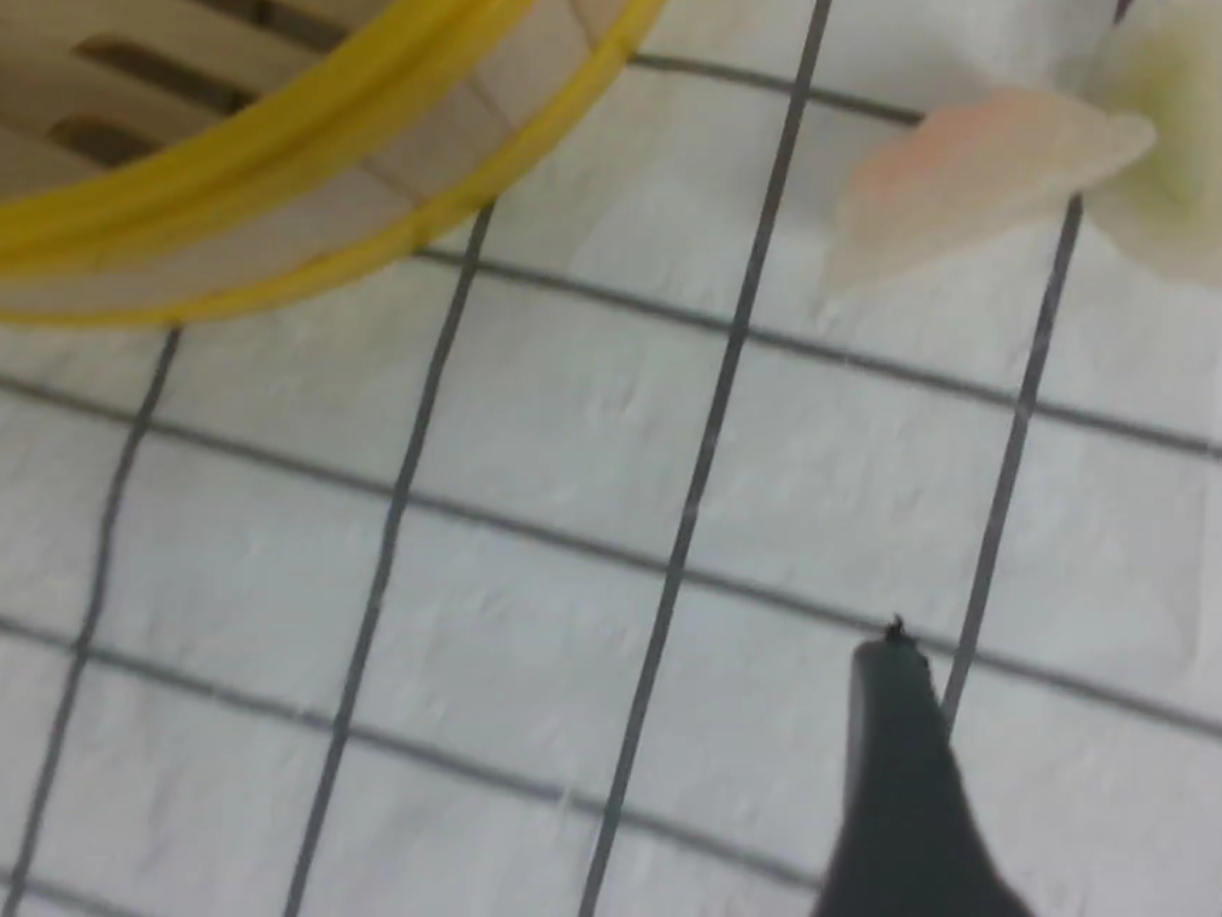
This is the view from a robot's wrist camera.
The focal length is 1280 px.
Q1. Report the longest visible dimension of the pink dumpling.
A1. about 4.6 centimetres

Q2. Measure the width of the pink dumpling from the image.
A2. about 2.2 centimetres

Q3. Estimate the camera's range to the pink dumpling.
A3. about 19.7 centimetres

